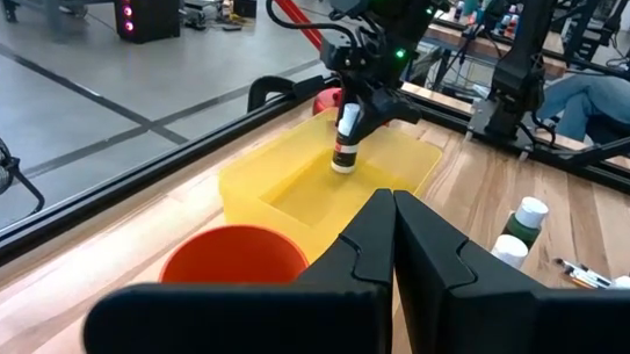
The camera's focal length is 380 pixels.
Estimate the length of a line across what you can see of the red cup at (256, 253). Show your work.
Real span: about 8.0 cm
Edges: (173, 253), (303, 253)
Span in the image = 303 - 173 = 130 px
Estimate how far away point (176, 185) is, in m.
0.459
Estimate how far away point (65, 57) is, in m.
2.586
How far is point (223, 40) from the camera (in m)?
3.546
